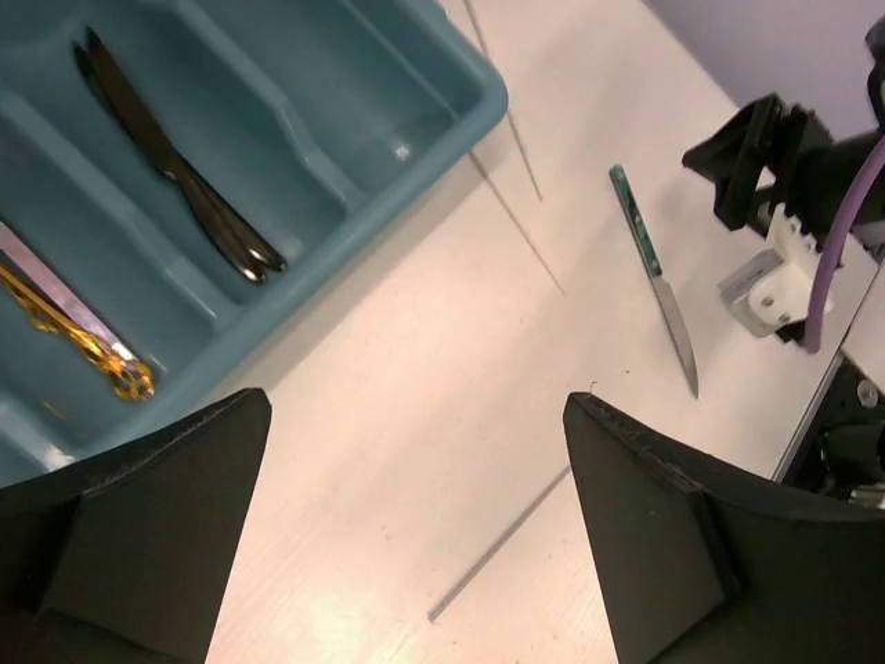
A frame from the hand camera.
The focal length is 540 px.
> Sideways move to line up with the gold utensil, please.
19.4 centimeters to the left
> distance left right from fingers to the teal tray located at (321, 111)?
9.0 centimeters to the left
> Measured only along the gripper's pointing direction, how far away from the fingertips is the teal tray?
33.6 centimeters
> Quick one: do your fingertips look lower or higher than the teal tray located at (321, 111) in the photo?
lower
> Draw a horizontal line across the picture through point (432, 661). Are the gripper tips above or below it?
above
